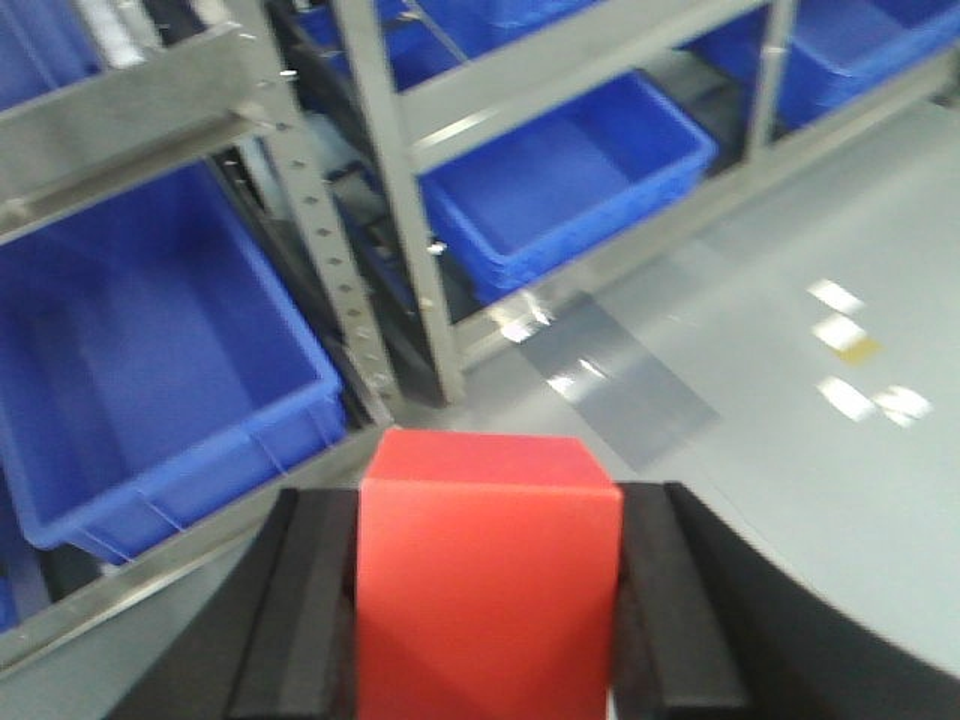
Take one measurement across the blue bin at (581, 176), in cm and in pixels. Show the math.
True size ~ 50.0 cm
Edge pixels: (447, 243), (690, 122)
Size in pixels = sqrt((690 - 447)**2 + (243 - 122)**2) = 271 px
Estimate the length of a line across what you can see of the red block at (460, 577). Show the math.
True size ~ 3.3 cm
Edge pixels: (359, 574), (615, 582)
Size in pixels = sqrt((615 - 359)**2 + (582 - 574)**2) = 256 px
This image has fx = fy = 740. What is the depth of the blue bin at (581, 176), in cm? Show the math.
Distance from the camera = focal length * true size / size in pixels = 740 * 50.0 / 271 = 136.5 cm
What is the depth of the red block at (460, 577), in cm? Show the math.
Distance from the camera = focal length * true size / size in pixels = 740 * 3.3 / 256 = 9.5 cm
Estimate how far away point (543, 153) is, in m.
1.505
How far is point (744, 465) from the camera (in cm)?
107.4
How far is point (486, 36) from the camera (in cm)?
97.6
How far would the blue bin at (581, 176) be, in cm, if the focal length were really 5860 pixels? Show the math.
Distance from the camera = focal length * true size / size in pixels = 5860 * 50.0 / 271 = 1081.2 cm
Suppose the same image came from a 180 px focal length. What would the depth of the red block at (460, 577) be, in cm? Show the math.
Distance from the camera = focal length * true size / size in pixels = 180 * 3.3 / 256 = 2.3 cm
